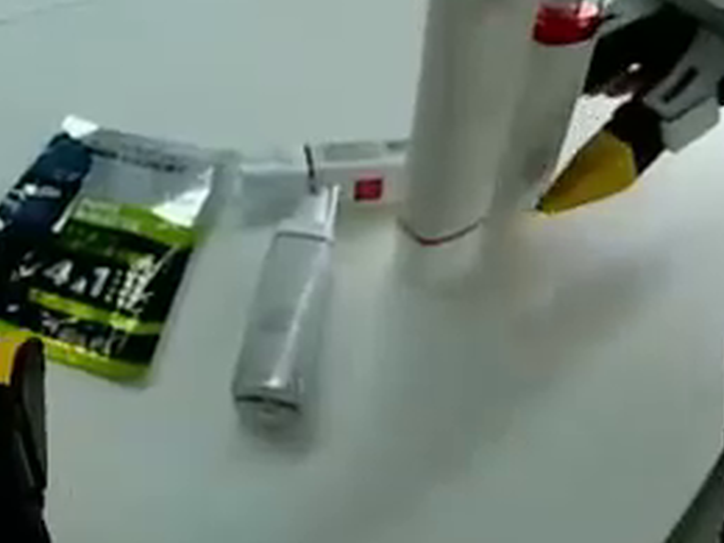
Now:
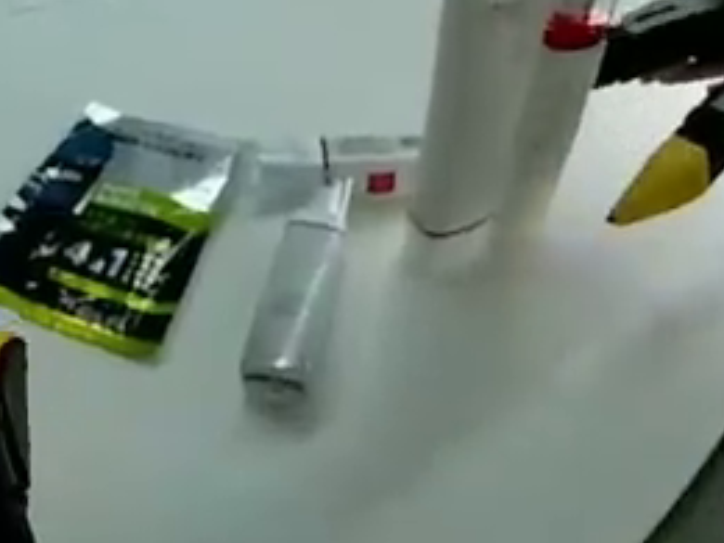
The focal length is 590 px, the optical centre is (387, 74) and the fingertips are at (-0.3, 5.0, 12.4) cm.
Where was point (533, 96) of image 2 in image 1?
[523, 93]
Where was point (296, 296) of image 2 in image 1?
[286, 311]
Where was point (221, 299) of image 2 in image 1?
[208, 316]
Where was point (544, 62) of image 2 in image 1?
[534, 58]
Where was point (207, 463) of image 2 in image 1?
[203, 486]
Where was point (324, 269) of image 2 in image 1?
[314, 282]
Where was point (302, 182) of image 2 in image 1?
[287, 191]
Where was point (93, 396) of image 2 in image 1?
[82, 420]
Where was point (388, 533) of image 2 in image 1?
out of view
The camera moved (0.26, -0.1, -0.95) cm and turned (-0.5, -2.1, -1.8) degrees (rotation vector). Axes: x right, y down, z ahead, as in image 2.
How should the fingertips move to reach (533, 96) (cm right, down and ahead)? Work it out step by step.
In image 1: (523, 93)
Lens distortion: small
Without the rotation = (523, 93) rotated by (0.5, 2.1, 1.8) degrees = (545, 93)
Shift in x = 545 − 533 = 12 px
Pixels from centre = 545 − 387 = 158 px
Depth = (focal length × move right − pixels from centre × move ahead) / shift = (590 × 0.26 − 158 × (-0.95)) / 12 = (153.4 − (-150.1)) / 12 = 303.5 / 12 = 25.3 cm
Right of the camera ≈ 6.4 cm
Down from the camera ≈ 1.0 cm
Offset = (right, down, depth) − fingertips = (6.4, 1.0, 25.3) − (-0.3, 5.0, 12.4) = (6.7, -4.0, 12.9) cm
Between the fingers? no
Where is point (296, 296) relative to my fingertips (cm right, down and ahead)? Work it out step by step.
In image 1: (286, 311)
Lens distortion: too large to triangulate
Depth ≈ 22.5 cm
Right of the camera ≈ -3.7 cm
Down from the camera ≈ 9.0 cm
Offset = (right, down, depth) − fingertips = (-3.7, 9.0, 22.5) − (-0.3, 5.0, 12.4) = (-3.4, 4.0, 10.1) cm
Between the fingers? no
